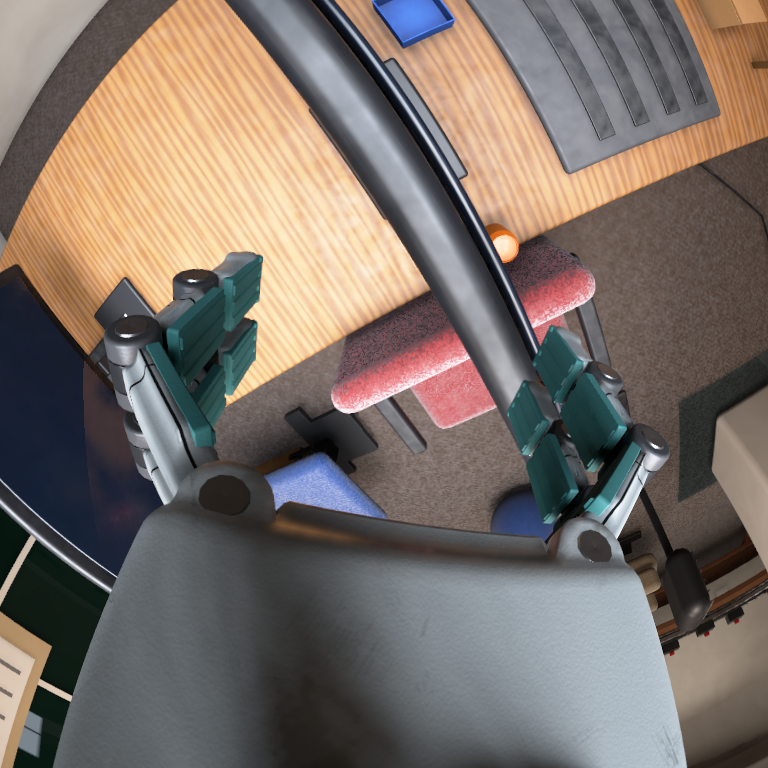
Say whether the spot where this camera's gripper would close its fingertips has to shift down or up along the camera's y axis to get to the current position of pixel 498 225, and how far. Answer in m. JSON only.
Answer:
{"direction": "up", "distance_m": 0.272}

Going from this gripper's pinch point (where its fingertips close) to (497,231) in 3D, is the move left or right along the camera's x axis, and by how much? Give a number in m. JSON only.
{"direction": "right", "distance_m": 0.189}

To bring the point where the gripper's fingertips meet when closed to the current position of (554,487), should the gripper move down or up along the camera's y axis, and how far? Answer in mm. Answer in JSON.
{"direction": "down", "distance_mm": 51}

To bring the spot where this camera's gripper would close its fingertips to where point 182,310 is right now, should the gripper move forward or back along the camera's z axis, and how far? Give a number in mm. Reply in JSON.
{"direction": "back", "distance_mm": 57}

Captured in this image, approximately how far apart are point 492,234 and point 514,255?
0.053 m

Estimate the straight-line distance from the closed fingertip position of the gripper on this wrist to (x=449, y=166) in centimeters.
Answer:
9.6

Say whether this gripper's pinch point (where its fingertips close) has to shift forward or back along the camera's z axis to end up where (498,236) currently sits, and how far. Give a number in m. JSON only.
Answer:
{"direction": "forward", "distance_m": 0.445}

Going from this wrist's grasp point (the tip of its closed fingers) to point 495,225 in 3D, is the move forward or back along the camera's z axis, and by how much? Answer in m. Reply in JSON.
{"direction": "forward", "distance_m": 0.487}

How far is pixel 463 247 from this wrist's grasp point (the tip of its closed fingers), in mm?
56

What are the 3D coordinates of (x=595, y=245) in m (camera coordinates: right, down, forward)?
(0.884, -0.579, 1.361)

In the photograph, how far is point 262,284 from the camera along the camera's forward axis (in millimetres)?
756

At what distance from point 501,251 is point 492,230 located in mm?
44

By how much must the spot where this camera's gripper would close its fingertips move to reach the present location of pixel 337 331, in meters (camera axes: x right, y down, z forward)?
(-0.106, -0.097, 0.666)

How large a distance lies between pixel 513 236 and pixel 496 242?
34 millimetres

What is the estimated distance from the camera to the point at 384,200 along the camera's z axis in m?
0.151

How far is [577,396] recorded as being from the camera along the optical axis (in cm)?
11.7

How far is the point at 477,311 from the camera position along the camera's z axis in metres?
0.176

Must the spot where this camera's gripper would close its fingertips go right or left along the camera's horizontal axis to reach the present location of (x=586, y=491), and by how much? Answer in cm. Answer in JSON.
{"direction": "right", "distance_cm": 6.0}

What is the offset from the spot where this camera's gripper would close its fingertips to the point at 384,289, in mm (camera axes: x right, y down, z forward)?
(-5, -174, 606)

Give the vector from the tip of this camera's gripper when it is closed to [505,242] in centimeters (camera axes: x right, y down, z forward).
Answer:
(20.1, -22.5, 45.1)
